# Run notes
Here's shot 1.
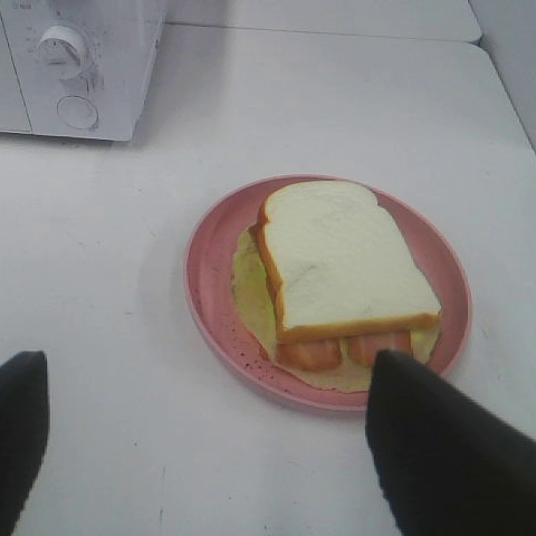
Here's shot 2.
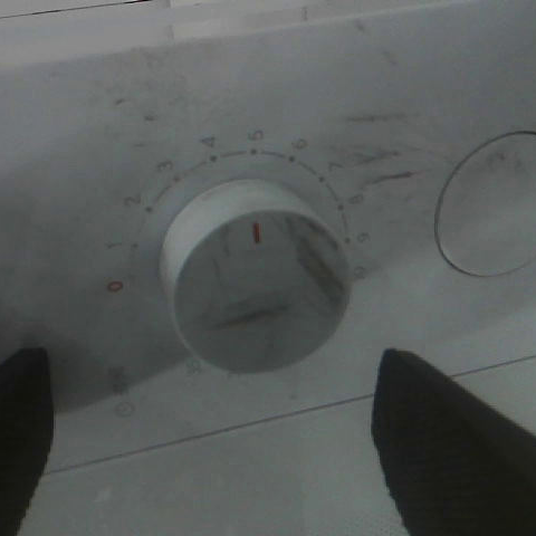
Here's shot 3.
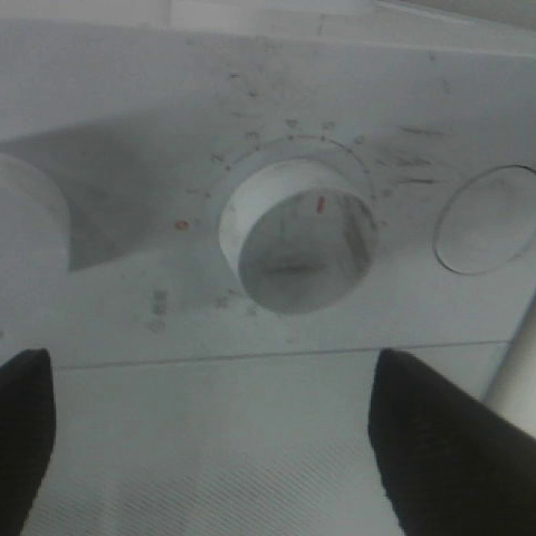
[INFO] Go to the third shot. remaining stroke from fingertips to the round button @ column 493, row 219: 51mm
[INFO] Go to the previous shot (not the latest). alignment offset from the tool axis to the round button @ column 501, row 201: Right: 68mm and up: 35mm
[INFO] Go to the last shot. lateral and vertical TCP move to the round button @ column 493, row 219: Right: 82mm and up: 22mm
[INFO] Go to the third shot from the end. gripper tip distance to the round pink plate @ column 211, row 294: 302mm
